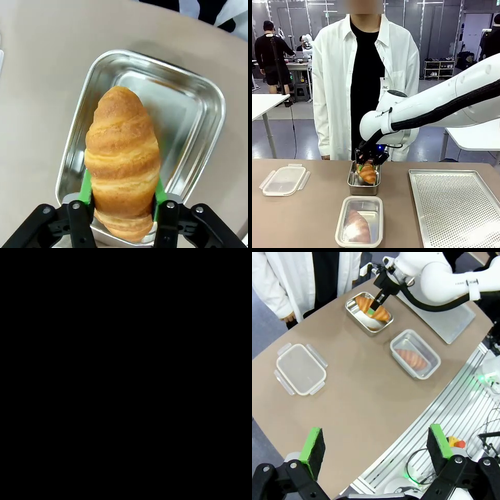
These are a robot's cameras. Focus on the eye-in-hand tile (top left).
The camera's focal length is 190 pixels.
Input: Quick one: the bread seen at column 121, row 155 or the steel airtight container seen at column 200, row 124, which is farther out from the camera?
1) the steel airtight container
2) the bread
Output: 1)
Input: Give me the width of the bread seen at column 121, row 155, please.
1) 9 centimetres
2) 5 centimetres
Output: 2)
